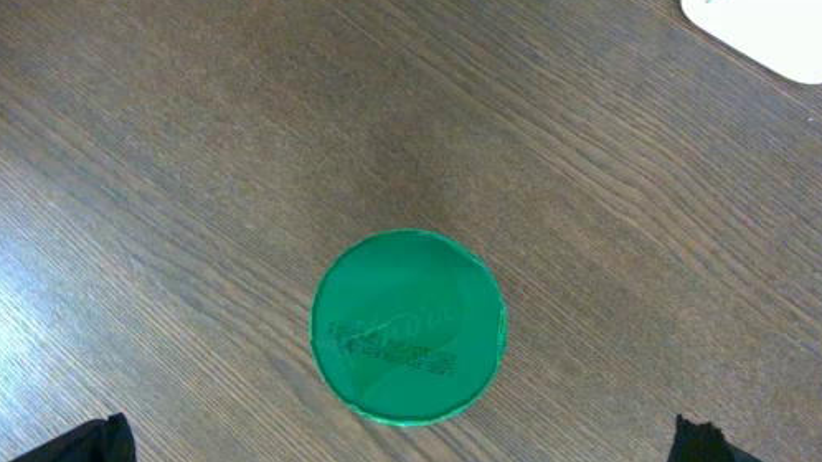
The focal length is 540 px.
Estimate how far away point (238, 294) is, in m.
0.266
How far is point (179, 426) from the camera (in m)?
0.254
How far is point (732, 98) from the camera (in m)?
0.277
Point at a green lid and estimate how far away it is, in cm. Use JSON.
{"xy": [408, 311], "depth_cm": 17.8}
